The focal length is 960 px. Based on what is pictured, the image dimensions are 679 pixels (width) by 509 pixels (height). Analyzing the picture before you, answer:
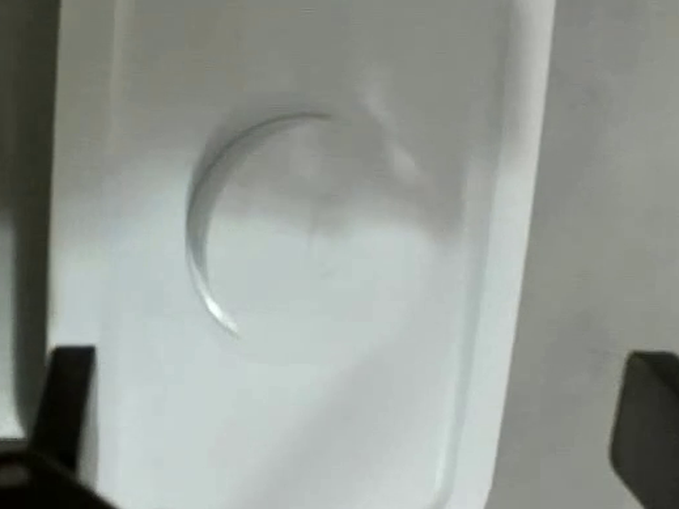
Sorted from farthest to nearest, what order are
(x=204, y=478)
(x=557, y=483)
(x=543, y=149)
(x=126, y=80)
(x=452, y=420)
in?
1. (x=557, y=483)
2. (x=543, y=149)
3. (x=452, y=420)
4. (x=204, y=478)
5. (x=126, y=80)

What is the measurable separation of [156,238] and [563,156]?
0.119 m

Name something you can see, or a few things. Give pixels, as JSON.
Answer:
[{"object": "button", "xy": [321, 224]}]

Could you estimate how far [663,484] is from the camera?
6.05 inches

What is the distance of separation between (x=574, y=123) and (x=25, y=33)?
14.3cm

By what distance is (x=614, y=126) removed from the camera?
10.60 inches

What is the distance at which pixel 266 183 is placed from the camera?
205mm

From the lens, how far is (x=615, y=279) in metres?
0.279

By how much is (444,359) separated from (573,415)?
0.067 m

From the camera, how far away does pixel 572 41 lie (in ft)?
0.850

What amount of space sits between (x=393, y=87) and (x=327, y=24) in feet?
0.068

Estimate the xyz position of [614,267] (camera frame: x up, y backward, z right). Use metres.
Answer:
(-0.004, -0.278, 0.074)

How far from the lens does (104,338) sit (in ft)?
0.639

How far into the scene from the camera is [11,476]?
10.8 cm

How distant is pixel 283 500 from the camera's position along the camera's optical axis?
0.728ft

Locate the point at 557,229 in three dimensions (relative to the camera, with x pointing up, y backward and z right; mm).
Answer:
(6, -268, 57)

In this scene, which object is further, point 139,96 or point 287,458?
point 287,458

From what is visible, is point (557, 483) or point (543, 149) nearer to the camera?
point (543, 149)
